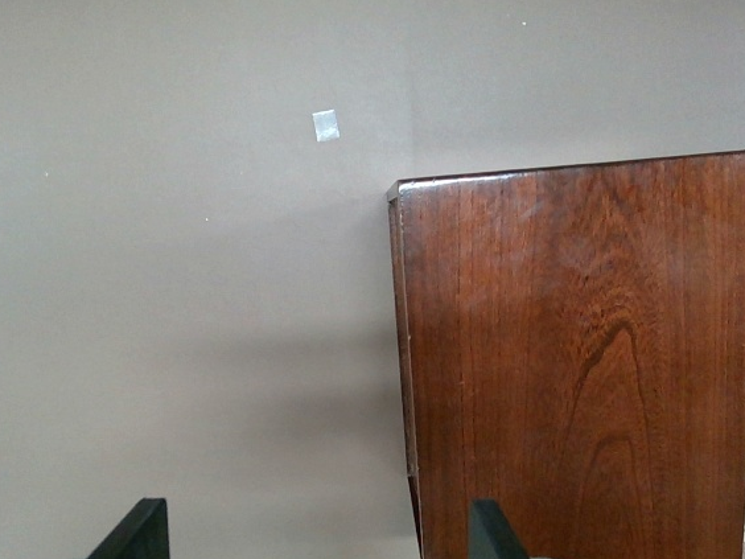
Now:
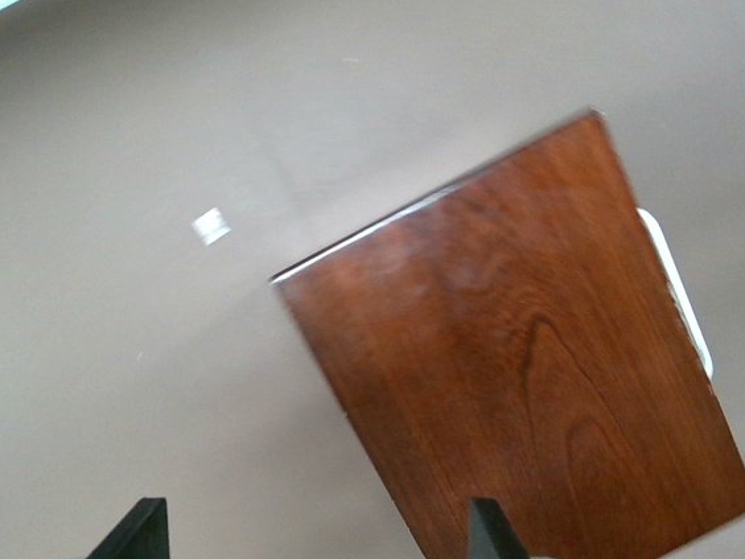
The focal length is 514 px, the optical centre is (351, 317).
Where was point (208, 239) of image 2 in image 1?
[316, 137]
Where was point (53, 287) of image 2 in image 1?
[153, 120]
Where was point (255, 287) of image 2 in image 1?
[342, 200]
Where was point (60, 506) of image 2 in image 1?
[72, 330]
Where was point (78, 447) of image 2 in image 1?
[112, 281]
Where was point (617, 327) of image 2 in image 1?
[690, 362]
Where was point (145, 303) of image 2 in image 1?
[233, 172]
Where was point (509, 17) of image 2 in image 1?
[688, 46]
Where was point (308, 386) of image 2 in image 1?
[349, 314]
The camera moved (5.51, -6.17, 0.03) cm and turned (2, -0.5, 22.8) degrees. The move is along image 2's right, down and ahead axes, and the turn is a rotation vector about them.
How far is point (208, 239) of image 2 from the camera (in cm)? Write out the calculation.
Match in image 1: (316, 137)
Lens distortion: small
Corrected for the turn = (316, 137) rotated by (-2, 0.5, -22.8) degrees = (258, 183)
Shift in y = 183 - 239 = -56 px
Pixels from centre = 183 - 317 = -134 px
Depth = (focal length · move down - pixels from centre · move ahead) / shift = (514 · (-6.17) - (-134) · 0.03) / (-56) = (-3171.38 - (-4.02)) / (-56) = -3167.36 / (-56) = 56.6 cm
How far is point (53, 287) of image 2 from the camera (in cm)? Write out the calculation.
Match in image 1: (153, 120)
Lens distortion: small
Corrected for the turn = (153, 120) rotated by (-2, 0.5, -22.8) degrees = (103, 230)
Shift in y = 230 - 287 = -57 px
Pixels from centre = 230 - 317 = -87 px
Depth = (focal length · move down - pixels from centre · move ahead) / shift = (514 · (-6.17) - (-87) · 0.03) / (-57) = (-3171.38 - (-2.61)) / (-57) = -3168.77 / (-57) = 55.6 cm
